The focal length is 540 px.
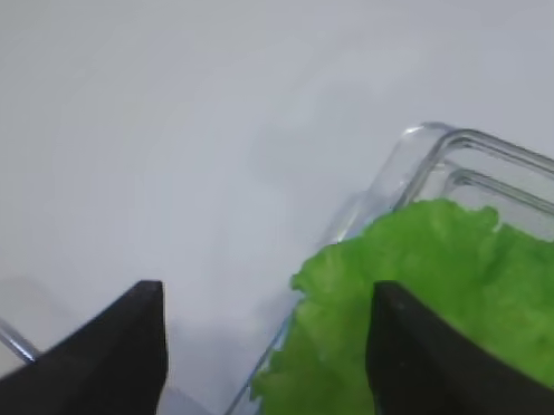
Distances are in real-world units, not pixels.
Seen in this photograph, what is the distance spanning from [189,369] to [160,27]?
190 millimetres

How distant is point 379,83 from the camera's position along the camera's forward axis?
248 mm

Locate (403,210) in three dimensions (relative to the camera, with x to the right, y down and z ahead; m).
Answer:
(0.034, 0.001, 0.145)

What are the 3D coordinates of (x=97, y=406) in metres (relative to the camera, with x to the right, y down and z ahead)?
(-0.026, 0.029, 0.079)

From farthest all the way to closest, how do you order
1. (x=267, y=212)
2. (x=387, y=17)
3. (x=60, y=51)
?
(x=60, y=51) → (x=387, y=17) → (x=267, y=212)

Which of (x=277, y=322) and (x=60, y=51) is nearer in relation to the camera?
(x=277, y=322)

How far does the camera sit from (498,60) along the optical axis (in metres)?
0.233

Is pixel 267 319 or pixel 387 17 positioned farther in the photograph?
pixel 387 17

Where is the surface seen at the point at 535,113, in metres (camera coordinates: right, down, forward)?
(0.102, -0.037, 0.219)

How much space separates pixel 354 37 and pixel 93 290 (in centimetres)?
17.2

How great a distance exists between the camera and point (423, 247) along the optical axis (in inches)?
5.78

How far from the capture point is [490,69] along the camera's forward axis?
0.763ft

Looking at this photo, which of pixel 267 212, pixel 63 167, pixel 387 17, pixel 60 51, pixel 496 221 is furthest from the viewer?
pixel 60 51

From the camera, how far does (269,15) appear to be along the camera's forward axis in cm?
28.5

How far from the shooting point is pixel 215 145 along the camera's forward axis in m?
0.263

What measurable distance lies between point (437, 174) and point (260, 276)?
9.6 cm

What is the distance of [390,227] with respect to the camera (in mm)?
142

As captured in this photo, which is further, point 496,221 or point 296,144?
point 296,144

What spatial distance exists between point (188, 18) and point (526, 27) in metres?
0.172

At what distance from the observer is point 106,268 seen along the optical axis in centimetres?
25.6

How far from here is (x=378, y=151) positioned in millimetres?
235

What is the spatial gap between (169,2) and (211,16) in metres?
0.033

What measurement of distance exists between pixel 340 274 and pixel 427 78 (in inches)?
5.49
